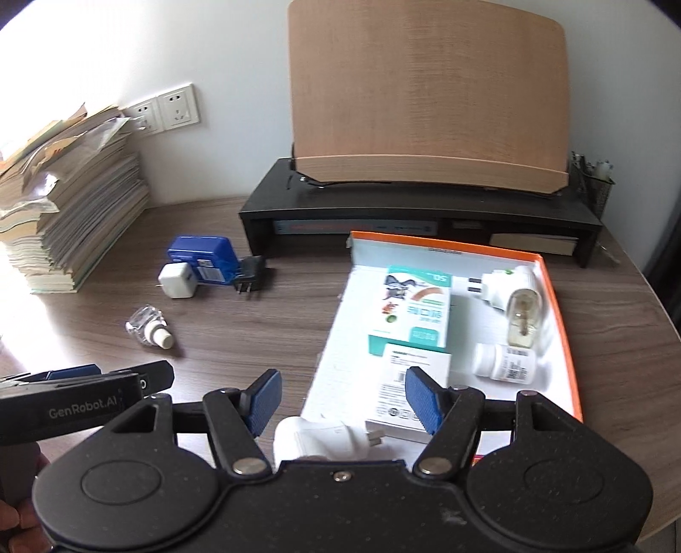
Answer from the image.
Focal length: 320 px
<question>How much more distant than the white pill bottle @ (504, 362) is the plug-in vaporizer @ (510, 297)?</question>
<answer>approx. 4.0cm</answer>
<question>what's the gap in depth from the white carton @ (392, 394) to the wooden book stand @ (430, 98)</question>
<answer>approx. 9.5cm</answer>
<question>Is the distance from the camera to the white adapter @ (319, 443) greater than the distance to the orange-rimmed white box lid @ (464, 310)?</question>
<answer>no</answer>
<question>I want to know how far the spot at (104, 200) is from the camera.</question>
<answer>approx. 46.0cm</answer>
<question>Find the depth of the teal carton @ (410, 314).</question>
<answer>approx. 28.9cm</answer>
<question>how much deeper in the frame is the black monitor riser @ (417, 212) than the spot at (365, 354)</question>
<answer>approx. 5.2cm</answer>
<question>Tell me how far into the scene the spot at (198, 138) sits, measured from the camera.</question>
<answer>approx. 51.0cm</answer>
